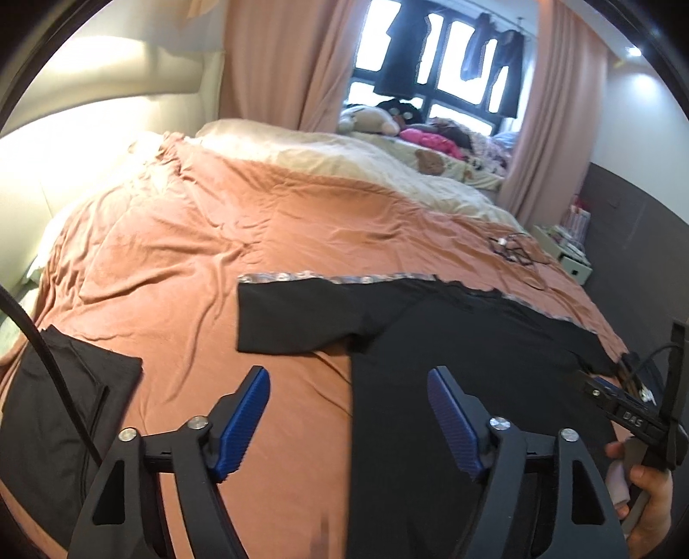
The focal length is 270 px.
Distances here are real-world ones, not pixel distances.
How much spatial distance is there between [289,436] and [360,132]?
1491 mm

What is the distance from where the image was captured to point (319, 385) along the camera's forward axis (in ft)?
1.03

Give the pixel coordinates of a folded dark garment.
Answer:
[64,408]

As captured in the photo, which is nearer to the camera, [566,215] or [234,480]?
[234,480]

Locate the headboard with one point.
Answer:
(107, 107)

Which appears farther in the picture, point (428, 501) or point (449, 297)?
point (449, 297)

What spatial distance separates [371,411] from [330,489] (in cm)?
10.7

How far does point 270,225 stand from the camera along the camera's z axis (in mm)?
627

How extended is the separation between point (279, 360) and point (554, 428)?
447 millimetres

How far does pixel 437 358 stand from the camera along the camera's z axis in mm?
382

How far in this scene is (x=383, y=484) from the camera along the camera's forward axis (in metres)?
0.22

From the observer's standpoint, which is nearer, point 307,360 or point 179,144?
point 307,360

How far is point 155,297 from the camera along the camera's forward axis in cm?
35.8

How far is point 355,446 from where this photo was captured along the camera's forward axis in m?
0.25

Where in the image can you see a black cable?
(47, 357)

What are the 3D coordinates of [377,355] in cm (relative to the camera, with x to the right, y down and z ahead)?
(4.3, 8.3, 36.7)

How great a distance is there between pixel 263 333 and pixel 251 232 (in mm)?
327

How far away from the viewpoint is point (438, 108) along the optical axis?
5.826 feet

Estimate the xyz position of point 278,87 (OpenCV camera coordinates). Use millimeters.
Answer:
(-358, -1101, 1034)

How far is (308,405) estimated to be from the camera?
29.1 cm
